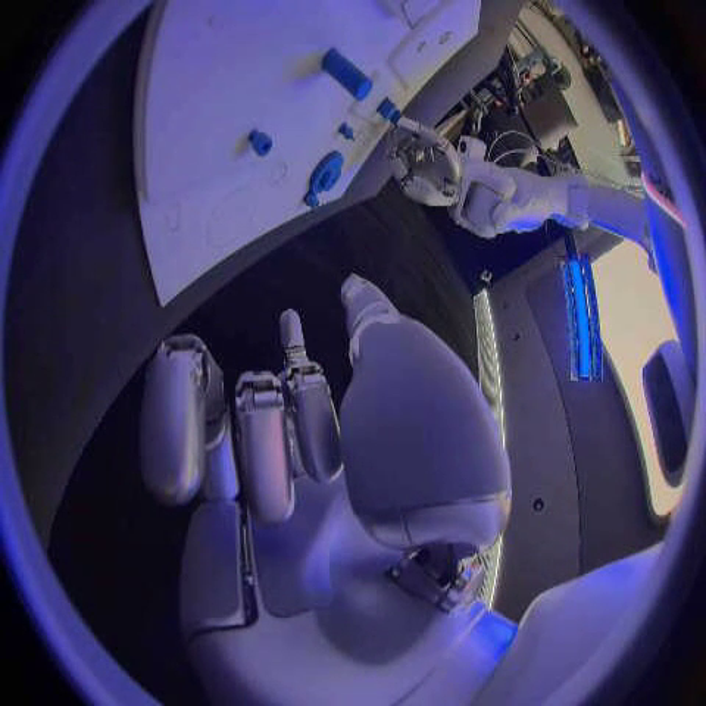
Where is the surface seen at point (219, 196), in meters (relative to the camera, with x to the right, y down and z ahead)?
(-0.110, -0.108, 0.129)

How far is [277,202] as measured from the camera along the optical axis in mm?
215

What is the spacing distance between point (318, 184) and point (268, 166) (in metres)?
0.111

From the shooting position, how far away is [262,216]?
21.3 cm

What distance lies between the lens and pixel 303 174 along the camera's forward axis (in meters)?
0.212

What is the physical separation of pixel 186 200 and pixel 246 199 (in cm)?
7.4

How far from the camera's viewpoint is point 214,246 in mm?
170

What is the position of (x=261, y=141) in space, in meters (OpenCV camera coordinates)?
(-0.059, -0.114, 0.097)

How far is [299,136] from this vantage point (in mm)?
149

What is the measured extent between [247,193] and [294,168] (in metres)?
0.066

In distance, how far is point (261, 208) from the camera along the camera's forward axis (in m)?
0.196

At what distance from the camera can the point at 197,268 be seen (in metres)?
0.169

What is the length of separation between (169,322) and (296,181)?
21.6cm

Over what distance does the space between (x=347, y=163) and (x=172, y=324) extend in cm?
33.6

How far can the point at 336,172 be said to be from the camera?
24.5 centimetres

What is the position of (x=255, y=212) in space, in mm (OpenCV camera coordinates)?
(-108, -130, 194)

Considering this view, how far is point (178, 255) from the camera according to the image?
0.426ft
